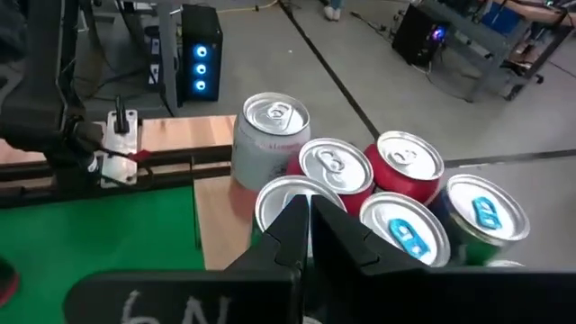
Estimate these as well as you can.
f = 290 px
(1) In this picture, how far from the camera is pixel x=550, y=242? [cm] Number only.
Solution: 167.4
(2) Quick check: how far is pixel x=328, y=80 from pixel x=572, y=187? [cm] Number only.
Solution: 196.5
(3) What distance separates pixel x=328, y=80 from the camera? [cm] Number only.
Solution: 252.8
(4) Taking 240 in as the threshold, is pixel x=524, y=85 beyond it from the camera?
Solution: no
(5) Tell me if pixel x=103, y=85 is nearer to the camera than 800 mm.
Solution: no
